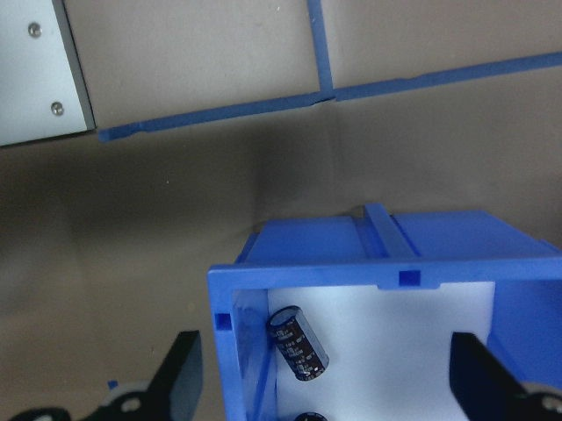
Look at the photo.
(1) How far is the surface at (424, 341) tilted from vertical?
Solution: 89°
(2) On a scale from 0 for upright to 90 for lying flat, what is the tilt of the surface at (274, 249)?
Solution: 2°
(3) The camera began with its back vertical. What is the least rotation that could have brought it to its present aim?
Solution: 76°
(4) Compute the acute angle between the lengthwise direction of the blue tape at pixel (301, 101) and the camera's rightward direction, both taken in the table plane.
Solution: 10°
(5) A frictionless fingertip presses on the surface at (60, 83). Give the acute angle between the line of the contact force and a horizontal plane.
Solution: 88°
